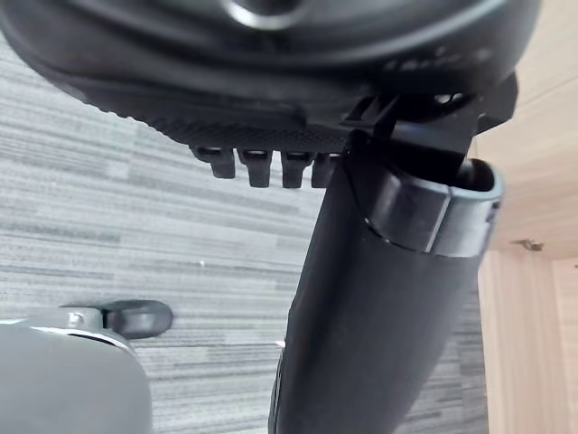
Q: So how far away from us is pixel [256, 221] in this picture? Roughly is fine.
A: 63 centimetres
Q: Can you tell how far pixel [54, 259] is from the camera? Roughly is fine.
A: 48 centimetres
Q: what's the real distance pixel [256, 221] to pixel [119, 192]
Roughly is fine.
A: 28 centimetres
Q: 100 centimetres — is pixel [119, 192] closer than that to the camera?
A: Yes
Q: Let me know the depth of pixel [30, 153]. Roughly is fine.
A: 49 centimetres
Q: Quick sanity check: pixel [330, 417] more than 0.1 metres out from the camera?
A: No
